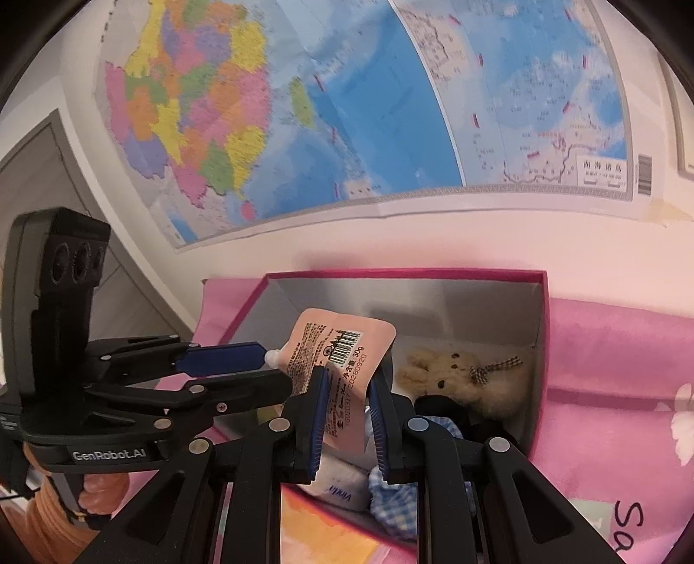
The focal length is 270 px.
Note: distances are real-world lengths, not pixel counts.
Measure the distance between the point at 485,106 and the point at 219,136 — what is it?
0.912ft

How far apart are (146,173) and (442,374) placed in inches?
26.27

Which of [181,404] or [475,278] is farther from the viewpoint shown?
[475,278]

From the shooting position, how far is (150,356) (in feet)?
0.419

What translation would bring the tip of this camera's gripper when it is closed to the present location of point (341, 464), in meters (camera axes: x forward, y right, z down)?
(0.006, -0.006, 0.055)

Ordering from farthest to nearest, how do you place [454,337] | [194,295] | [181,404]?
[194,295] → [454,337] → [181,404]

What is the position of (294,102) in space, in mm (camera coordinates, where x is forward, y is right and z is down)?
(174, -46, -172)

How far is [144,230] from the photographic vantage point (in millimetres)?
738

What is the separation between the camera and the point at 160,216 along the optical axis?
538mm

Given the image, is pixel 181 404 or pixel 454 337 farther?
pixel 454 337

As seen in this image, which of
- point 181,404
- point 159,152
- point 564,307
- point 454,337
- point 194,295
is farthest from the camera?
point 194,295

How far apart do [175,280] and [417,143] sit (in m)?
1.088

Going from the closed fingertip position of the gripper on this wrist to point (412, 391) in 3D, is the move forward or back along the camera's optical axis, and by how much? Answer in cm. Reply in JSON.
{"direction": "forward", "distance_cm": 8.7}

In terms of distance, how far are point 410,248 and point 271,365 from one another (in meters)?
0.160

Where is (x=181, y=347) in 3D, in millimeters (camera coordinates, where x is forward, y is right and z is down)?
(143, -106, 26)

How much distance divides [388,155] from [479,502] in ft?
0.695

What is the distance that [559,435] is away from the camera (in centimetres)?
14.2

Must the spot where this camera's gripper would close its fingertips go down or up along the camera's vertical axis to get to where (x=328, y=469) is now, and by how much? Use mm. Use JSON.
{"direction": "down", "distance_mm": 54}

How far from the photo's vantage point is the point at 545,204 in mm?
138

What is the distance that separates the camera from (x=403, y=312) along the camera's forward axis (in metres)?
0.242

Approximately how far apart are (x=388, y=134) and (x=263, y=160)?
5.69 inches

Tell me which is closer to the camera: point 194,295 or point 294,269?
point 294,269

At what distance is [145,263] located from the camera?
110.1cm

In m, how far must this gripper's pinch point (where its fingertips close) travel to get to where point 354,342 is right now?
0.020

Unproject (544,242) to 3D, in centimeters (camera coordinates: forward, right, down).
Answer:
(15.9, 14.7, -4.8)

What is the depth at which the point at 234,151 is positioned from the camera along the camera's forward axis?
25.1 centimetres

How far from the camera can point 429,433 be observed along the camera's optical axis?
72 mm
